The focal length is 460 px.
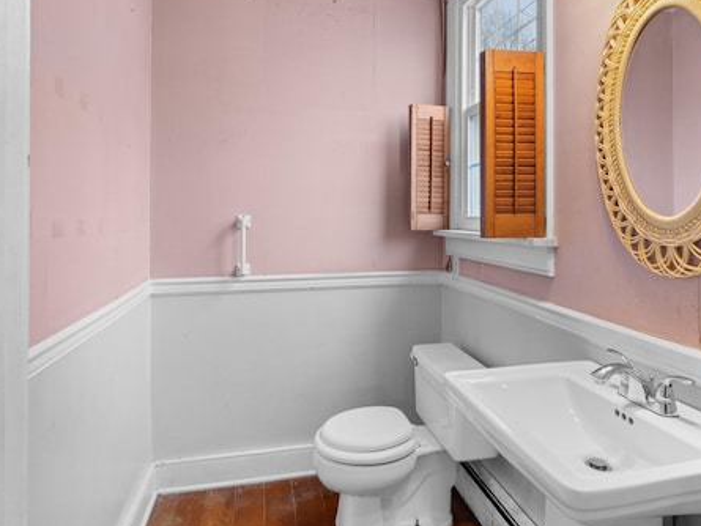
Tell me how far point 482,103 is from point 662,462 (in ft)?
3.65

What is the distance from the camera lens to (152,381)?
84.3 inches

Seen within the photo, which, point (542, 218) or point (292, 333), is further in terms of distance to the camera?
point (292, 333)

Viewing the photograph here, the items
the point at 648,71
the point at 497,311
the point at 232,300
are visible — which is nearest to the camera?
the point at 648,71

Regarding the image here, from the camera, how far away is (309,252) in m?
2.23

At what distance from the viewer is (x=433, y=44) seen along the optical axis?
2295 millimetres

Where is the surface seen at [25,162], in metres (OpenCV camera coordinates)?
(-0.38, -0.12, 0.54)

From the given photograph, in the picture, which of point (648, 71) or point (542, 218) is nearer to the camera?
point (648, 71)

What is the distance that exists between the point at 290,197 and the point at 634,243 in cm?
149

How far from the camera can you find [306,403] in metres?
2.28

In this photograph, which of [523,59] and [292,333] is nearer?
[523,59]

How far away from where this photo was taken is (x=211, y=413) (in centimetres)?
220

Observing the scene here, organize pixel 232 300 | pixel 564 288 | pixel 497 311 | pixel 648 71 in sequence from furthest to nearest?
pixel 232 300
pixel 497 311
pixel 564 288
pixel 648 71

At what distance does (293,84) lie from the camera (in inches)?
85.0

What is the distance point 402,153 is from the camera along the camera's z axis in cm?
230

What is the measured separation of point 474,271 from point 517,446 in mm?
1256

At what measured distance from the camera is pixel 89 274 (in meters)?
1.34

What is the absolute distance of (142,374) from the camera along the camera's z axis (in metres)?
2.01

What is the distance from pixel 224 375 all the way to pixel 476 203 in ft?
4.70

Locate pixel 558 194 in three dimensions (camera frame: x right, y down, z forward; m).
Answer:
(0.69, -0.23, 1.47)

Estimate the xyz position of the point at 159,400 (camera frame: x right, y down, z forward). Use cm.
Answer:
(-86, 62, 215)

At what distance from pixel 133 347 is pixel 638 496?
1723 mm

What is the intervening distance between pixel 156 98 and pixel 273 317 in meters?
1.13
